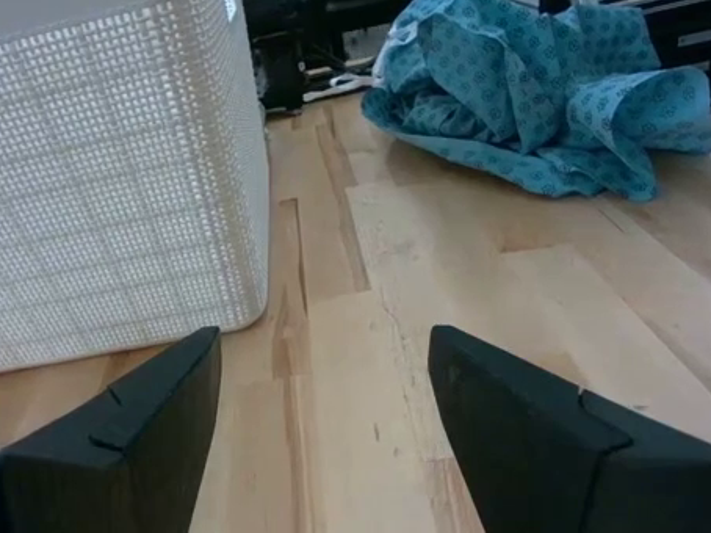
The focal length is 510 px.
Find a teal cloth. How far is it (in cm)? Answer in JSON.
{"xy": [530, 93], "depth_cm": 37.7}
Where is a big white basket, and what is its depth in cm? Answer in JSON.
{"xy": [21, 154], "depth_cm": 24.7}
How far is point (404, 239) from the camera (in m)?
0.378
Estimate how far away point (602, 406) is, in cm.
6.8
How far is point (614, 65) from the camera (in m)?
0.514
